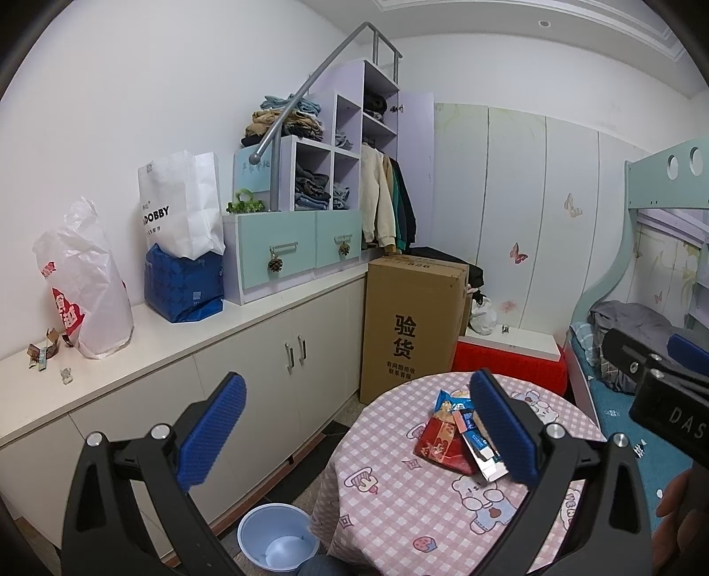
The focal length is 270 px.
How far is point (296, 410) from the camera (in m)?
1.04
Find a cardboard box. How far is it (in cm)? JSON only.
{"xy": [414, 297], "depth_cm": 120.1}
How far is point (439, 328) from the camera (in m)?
1.19
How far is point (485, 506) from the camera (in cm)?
28.6
